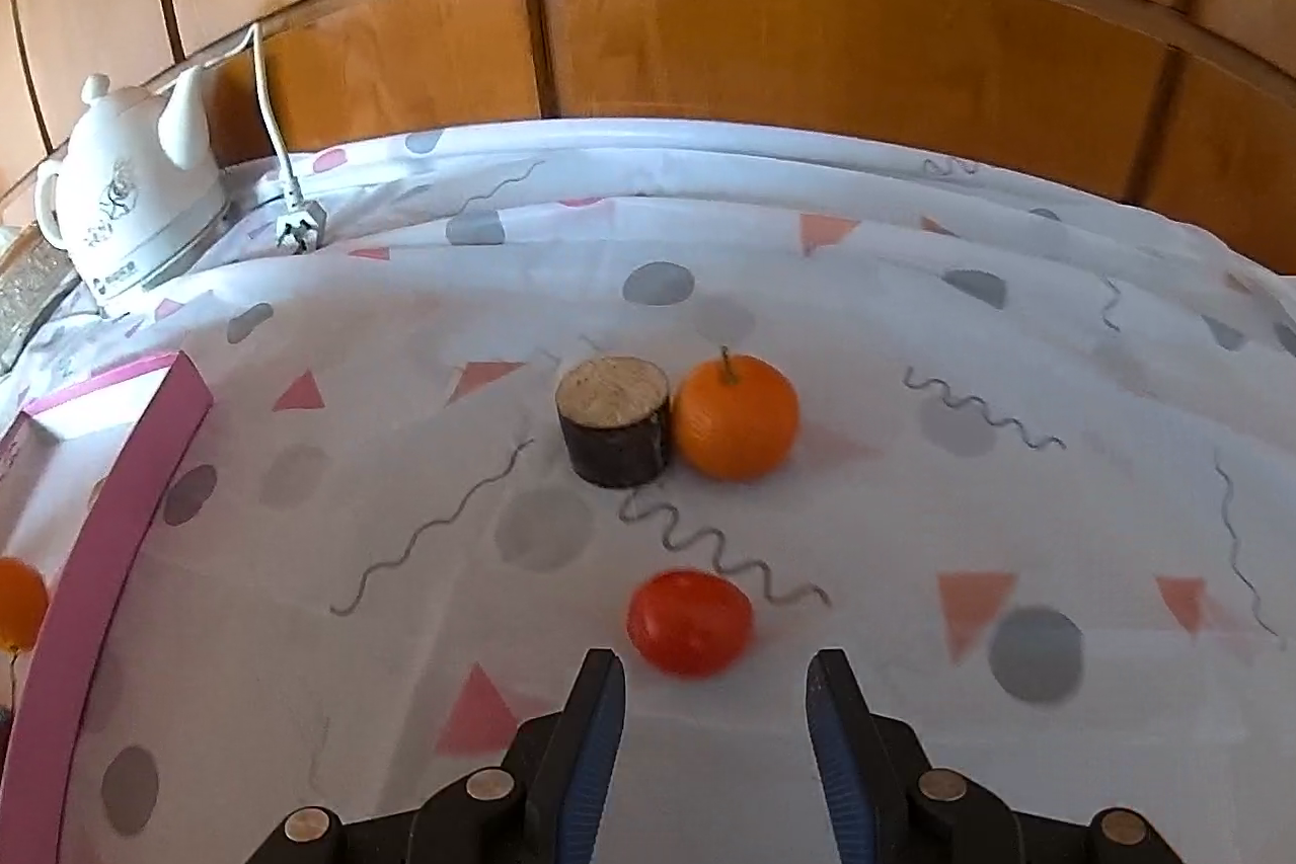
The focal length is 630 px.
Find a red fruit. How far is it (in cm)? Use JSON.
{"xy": [690, 623], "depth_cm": 14.5}
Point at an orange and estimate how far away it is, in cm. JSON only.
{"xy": [736, 412], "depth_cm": 17.7}
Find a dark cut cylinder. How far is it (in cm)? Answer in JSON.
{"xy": [612, 403], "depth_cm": 18.3}
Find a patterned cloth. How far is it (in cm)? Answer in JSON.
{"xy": [1113, 508], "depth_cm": 19.1}
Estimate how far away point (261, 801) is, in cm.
12.2
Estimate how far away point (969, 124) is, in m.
0.303
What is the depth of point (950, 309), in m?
0.242
